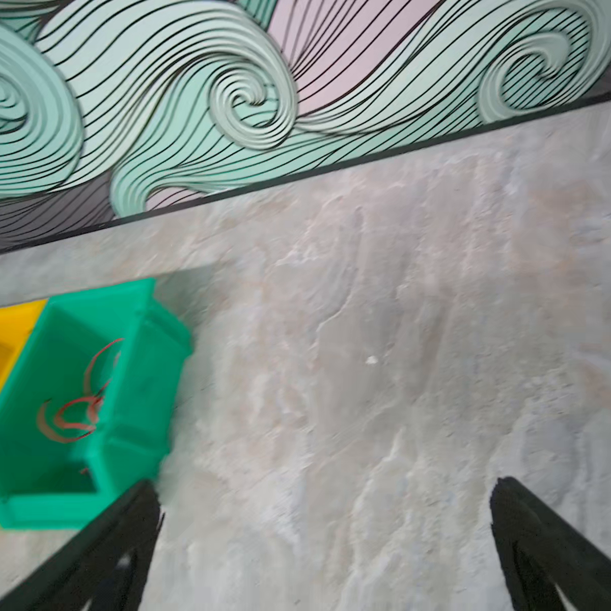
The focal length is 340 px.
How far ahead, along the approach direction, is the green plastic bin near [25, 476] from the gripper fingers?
0.132 meters
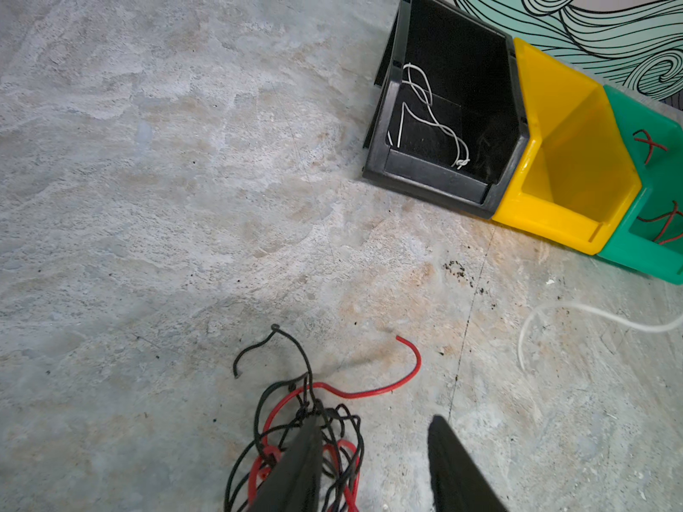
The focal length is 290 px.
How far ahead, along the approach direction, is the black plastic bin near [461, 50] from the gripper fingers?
0.297 meters
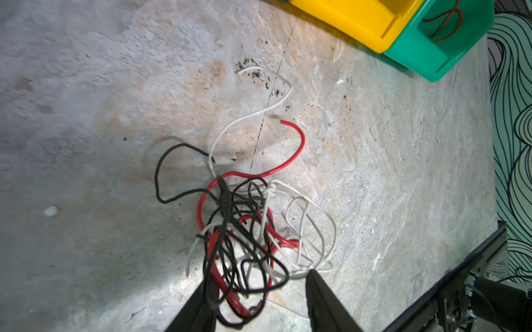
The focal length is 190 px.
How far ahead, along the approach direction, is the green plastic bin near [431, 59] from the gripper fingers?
0.191 meters
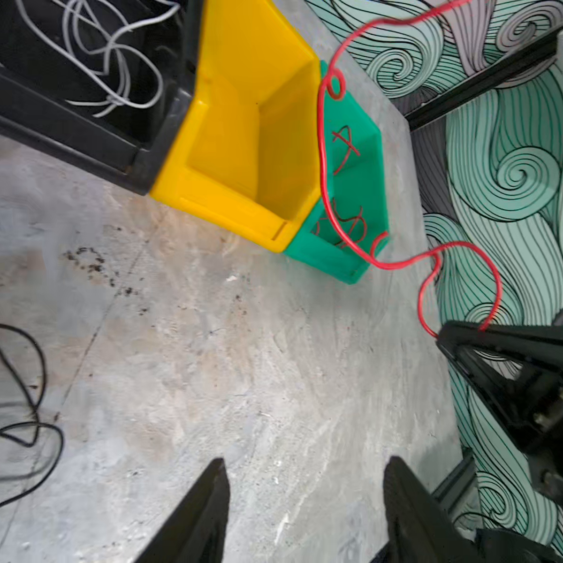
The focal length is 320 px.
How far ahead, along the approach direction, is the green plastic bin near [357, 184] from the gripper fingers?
0.344 meters
